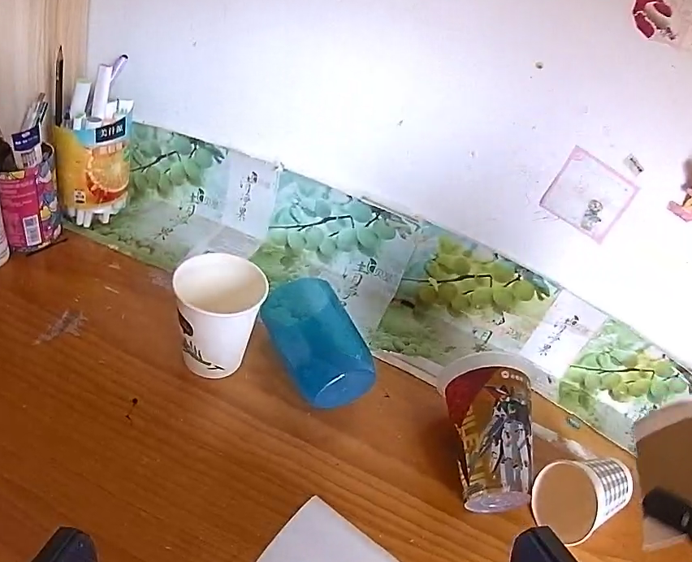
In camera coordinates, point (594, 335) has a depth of 18.9 inches.
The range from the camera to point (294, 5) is 16.2 inches.
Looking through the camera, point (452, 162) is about 17.7 inches away.
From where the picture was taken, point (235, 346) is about 15.0 inches away.
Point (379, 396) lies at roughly 17.1 inches from the camera.
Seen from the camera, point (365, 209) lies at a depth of 19.6 inches.
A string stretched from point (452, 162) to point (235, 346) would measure 10.1 inches.
